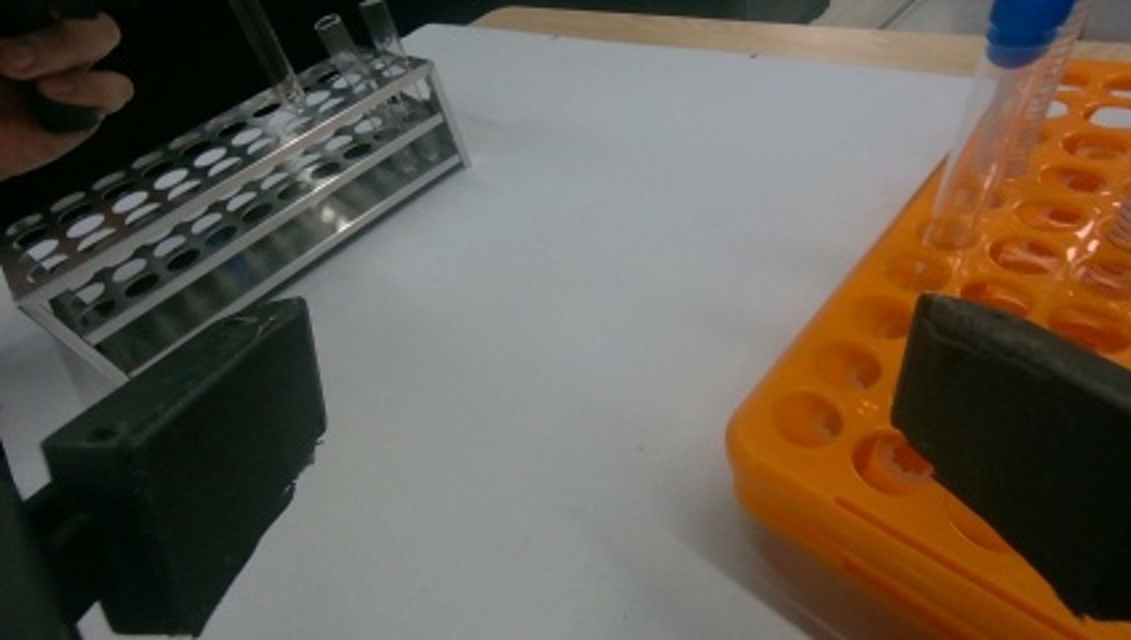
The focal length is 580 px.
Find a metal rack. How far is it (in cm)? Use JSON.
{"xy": [148, 220], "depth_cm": 28.6}
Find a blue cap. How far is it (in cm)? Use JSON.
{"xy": [1012, 25], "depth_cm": 13.5}
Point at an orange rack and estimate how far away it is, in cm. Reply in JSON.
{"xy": [833, 481], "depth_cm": 14.4}
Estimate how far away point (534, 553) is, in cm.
19.9
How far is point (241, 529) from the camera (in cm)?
6.7
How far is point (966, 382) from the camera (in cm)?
7.2
